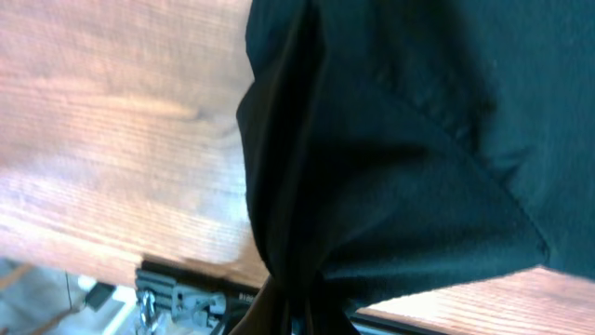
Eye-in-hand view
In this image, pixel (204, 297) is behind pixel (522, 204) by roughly 80 mm.
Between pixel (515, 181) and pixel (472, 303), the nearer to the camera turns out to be pixel (515, 181).
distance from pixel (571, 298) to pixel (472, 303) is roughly 97 mm
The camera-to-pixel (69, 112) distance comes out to 299 mm.
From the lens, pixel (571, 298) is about 320 mm away.
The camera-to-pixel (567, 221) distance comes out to 269 mm.
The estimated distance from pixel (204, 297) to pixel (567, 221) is 375 mm.
